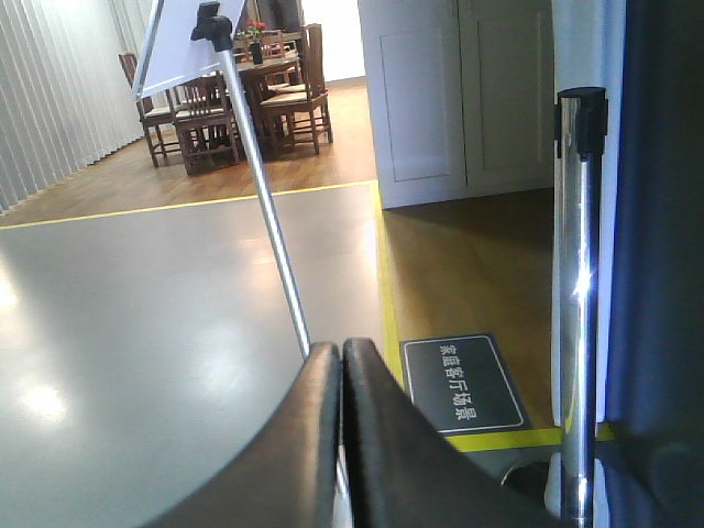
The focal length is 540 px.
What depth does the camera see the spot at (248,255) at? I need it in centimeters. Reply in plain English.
The spot at (248,255) has a depth from the camera of 256.6 cm.
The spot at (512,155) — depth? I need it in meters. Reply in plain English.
The depth of the spot at (512,155) is 2.857 m.
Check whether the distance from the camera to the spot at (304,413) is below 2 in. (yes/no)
No.
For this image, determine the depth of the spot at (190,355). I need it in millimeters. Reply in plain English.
In camera coordinates, the spot at (190,355) has a depth of 1876 mm.
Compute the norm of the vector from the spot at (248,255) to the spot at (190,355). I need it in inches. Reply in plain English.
Measured in 3D, the distance from the spot at (248,255) to the spot at (190,355) is 30.2 in.
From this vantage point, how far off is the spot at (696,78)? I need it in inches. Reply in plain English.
Measured from the camera, the spot at (696,78) is 32.6 in away.
